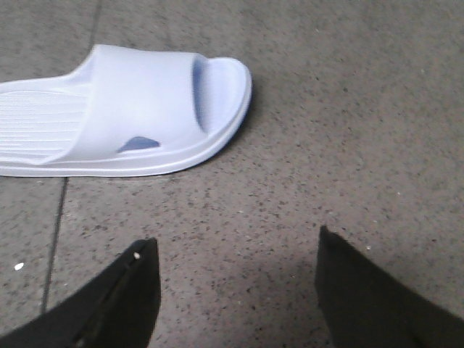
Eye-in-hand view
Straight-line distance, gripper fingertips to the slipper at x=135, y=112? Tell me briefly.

The gap between the jaw tips and the slipper at x=135, y=112 is about 17.5 cm.

